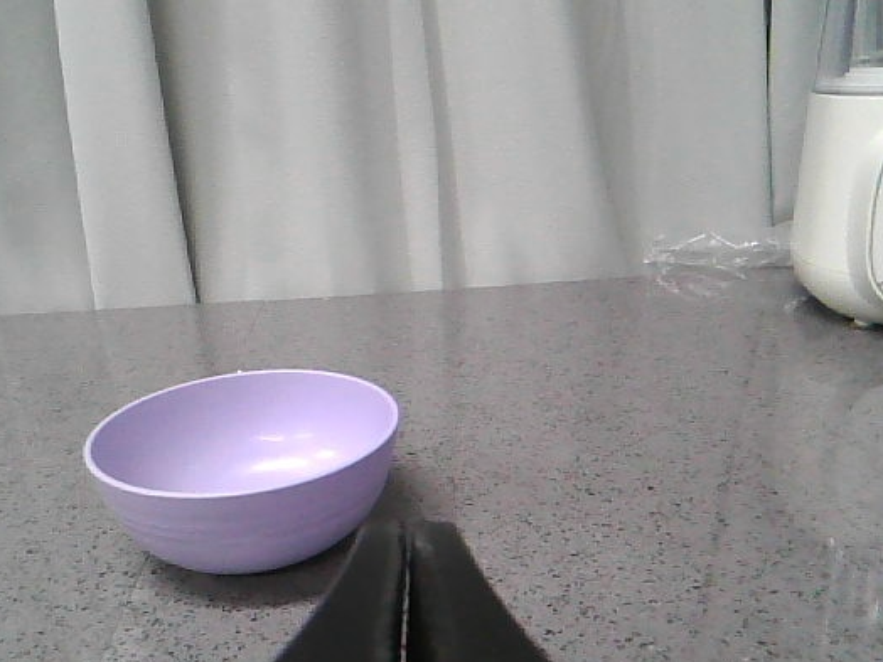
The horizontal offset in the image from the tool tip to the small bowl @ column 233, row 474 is 8 centimetres left.
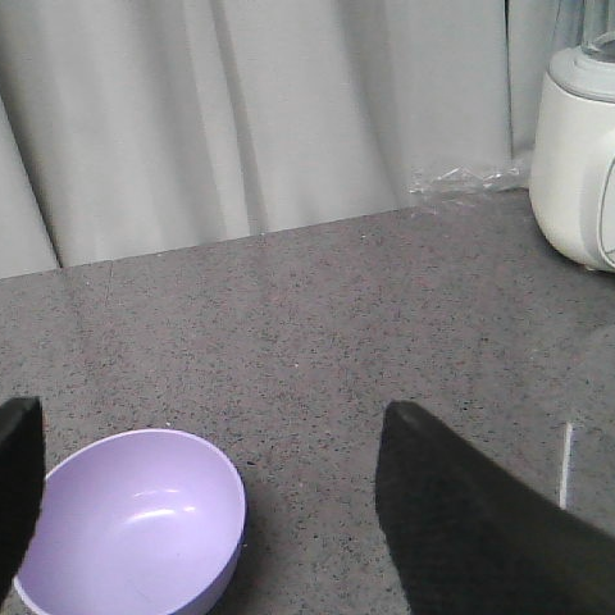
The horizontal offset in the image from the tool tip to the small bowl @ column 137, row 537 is 5 centimetres left.
